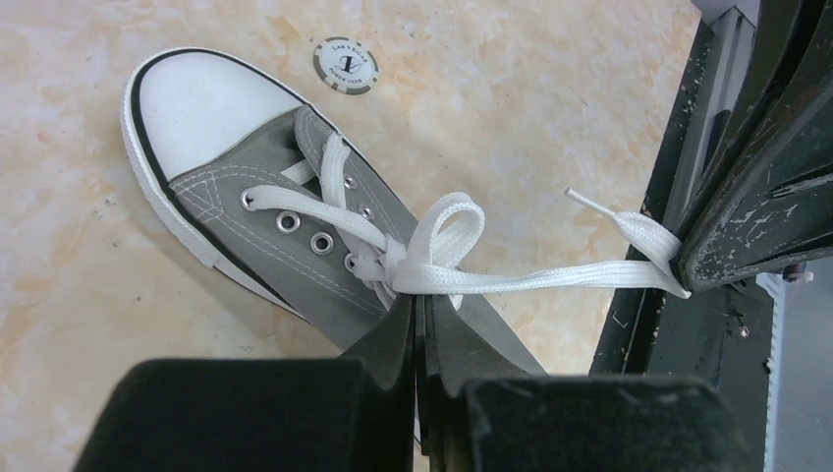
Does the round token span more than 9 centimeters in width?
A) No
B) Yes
A
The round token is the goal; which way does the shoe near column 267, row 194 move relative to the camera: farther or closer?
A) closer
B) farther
B
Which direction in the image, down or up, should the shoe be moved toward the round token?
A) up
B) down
A
